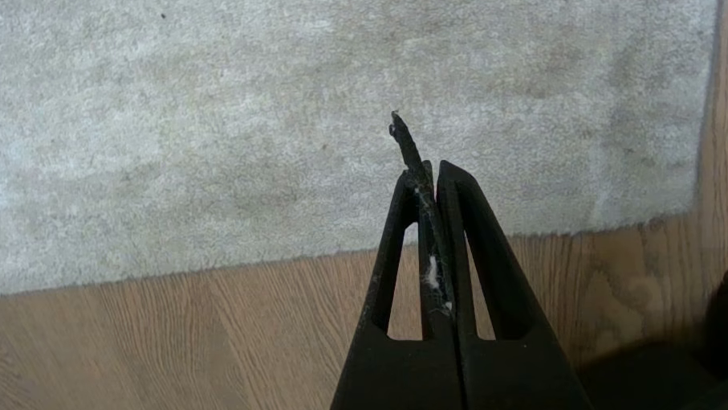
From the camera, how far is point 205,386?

0.614 m

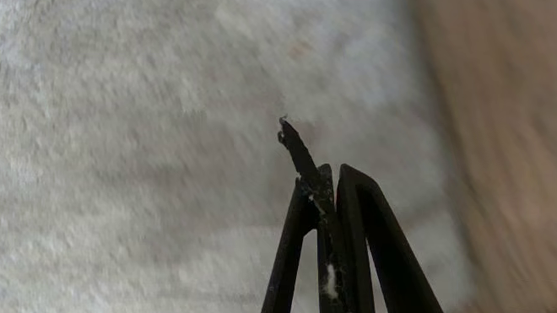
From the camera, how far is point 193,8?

0.216 m

